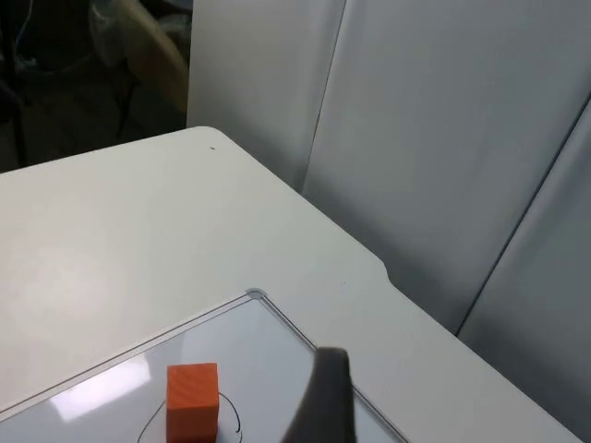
Give the depth of point x=408, y=32 relative to the camera. Measure in m. Answer in JSON.
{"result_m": 0.814}
Give the depth of point x=78, y=122 relative to the camera. Measure in m. Answer in JSON.
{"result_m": 2.599}
Give the depth of point x=212, y=268 relative to the camera. Measure in m. Answer in JSON.
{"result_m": 0.835}
